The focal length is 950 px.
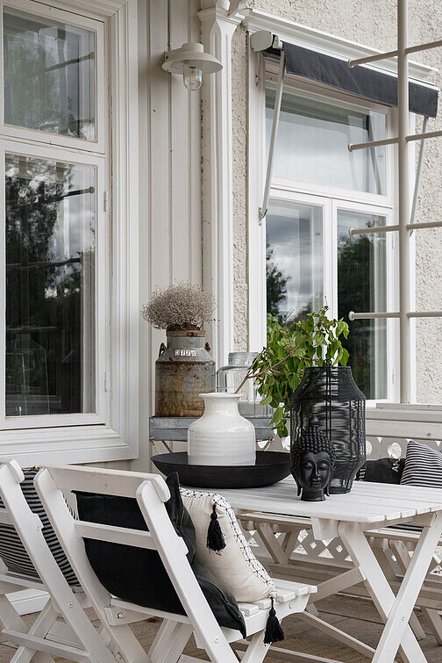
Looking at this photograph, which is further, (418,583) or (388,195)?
(388,195)

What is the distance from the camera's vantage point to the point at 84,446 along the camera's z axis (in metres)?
4.55

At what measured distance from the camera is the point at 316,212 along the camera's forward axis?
6435mm

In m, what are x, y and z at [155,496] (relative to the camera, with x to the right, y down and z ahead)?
(-0.16, 0.40, 2.31)

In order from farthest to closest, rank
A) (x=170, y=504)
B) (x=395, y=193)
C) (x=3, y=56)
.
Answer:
1. (x=395, y=193)
2. (x=3, y=56)
3. (x=170, y=504)

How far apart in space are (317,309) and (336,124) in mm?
1298

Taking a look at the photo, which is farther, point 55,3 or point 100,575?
point 55,3

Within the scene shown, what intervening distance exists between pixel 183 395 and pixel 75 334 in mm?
618

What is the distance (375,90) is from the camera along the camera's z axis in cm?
662

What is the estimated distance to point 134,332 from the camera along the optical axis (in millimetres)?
4813

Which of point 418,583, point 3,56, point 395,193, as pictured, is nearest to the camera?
point 418,583

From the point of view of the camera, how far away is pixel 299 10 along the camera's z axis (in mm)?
6120

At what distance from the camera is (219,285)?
5.16m

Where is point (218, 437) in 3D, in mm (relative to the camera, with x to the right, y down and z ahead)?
(-7, 364, 3265)

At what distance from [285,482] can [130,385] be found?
1.47m

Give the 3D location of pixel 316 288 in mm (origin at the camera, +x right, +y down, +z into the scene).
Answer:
(644, -290, 6430)

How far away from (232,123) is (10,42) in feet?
5.51

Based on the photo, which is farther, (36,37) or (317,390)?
(36,37)

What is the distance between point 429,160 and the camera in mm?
7227

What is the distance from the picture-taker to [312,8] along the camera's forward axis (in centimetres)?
622

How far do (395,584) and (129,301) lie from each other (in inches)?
73.8

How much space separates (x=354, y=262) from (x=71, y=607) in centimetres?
441

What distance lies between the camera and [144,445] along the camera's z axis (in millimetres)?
4835
